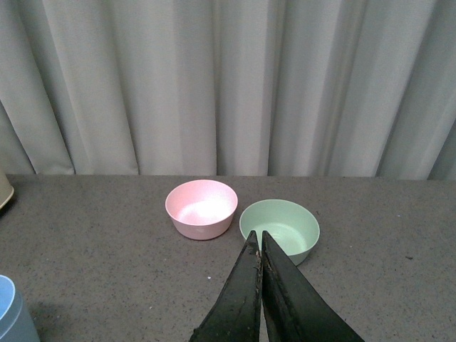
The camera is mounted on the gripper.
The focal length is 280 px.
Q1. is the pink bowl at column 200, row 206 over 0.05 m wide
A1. yes

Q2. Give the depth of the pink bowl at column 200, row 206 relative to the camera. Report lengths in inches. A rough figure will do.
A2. 21 in

